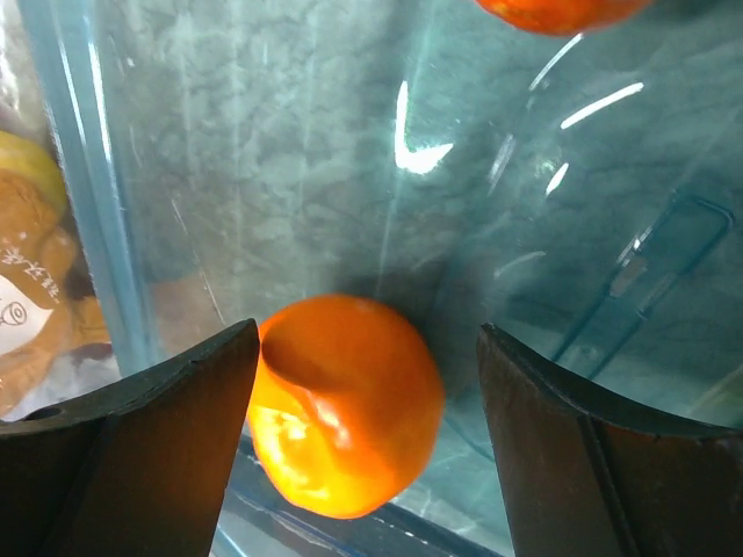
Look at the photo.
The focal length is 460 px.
What's nearer the fingertips, the knobbly orange plastic toy fruit at <346, 406> or the orange round at <538, 16>?
=> the knobbly orange plastic toy fruit
